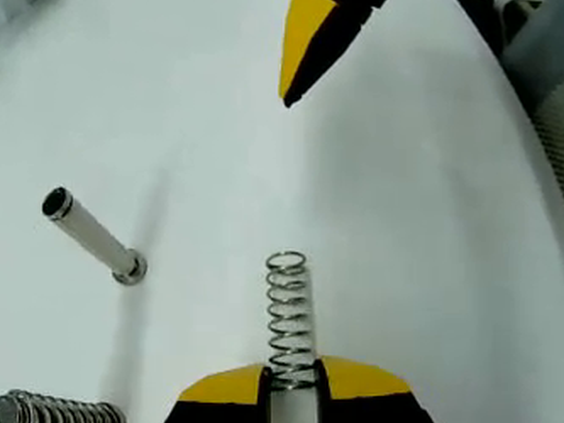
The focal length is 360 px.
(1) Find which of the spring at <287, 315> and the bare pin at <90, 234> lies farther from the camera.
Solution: The spring.
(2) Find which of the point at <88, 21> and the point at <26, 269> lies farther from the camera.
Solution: The point at <88, 21>.
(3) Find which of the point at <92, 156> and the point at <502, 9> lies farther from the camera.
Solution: The point at <502, 9>.
